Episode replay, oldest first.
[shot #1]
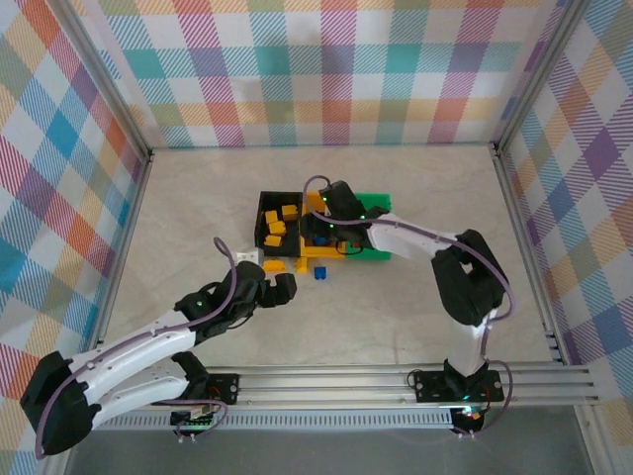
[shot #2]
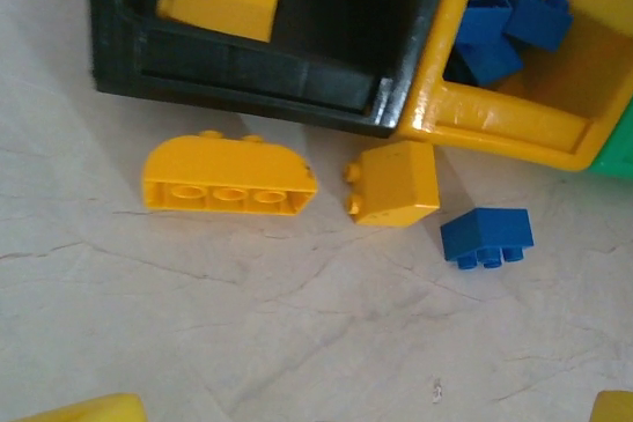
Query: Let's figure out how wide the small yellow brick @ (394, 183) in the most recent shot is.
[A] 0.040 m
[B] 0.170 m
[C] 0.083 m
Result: [A]
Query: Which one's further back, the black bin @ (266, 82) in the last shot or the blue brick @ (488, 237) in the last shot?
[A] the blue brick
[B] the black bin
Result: [A]
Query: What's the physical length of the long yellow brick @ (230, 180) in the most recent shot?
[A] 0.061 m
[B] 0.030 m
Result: [A]
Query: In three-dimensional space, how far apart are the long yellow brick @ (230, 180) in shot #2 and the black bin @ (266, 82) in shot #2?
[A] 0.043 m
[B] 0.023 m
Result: [A]
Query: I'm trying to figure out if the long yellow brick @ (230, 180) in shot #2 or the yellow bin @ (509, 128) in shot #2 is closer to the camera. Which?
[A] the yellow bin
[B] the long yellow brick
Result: [B]
